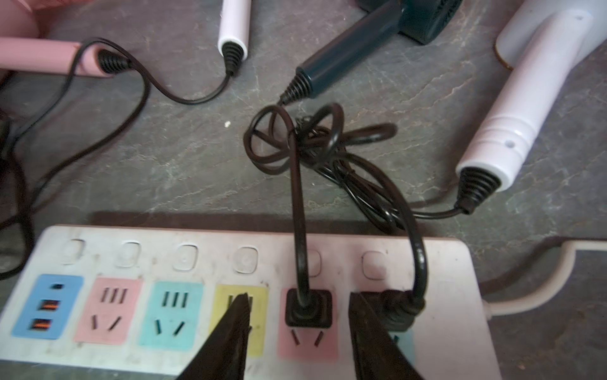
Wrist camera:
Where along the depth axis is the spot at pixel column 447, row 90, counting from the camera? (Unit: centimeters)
Roughly 22.5 cm from the viewpoint.
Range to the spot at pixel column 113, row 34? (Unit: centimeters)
It's 30.1 cm away.
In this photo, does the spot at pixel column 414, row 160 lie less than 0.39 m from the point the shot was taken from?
yes
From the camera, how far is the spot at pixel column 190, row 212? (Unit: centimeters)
It's about 18.9 cm away.
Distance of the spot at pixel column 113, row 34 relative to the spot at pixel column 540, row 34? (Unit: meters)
Close to 0.492 m.
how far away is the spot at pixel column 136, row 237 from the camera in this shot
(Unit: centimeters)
It's roughly 15.1 cm from the lens.
